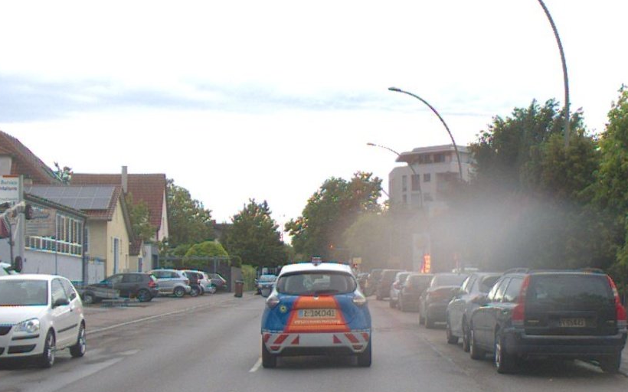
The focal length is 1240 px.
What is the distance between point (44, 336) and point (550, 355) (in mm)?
8204

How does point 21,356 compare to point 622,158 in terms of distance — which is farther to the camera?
point 622,158

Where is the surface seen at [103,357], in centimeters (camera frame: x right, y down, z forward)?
(-373, 273, 2196)

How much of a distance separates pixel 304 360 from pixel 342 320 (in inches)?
31.6

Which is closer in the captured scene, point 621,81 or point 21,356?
point 21,356

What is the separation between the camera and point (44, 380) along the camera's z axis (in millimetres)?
17819

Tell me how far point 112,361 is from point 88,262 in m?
48.4

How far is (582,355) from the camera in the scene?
1809 cm

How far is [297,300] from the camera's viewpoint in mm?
18238

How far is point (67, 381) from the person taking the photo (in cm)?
1741

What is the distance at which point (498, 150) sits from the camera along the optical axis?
4575 centimetres

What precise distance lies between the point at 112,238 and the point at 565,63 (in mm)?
46620

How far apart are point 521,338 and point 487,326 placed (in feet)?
7.76

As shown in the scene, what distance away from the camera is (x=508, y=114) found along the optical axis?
1890 inches

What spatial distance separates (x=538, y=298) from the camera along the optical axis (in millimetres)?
17339

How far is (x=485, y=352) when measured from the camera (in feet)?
67.6

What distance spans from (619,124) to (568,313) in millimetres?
7360

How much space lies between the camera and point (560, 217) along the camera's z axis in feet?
105

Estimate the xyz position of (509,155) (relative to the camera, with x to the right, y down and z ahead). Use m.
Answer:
(7.22, -1.42, 45.36)

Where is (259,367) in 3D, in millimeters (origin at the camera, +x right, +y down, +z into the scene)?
(-815, 2454, 18425)
